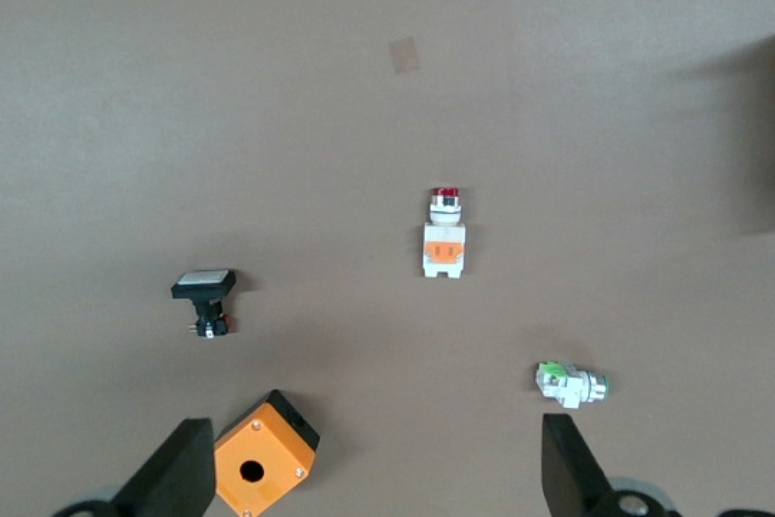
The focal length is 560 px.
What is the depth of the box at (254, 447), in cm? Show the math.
Physical size ≈ 7.8 cm
Edge pixels: (234, 423), (289, 490)
Apparent size = √((289 - 234)² + (490 - 423)²) = 87 px
Depth = focal length · physical size / apparent size = 560 · 7.8 / 87 = 50.2 cm
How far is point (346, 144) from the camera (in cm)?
51.8
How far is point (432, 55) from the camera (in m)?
0.506
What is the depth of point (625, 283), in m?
0.537
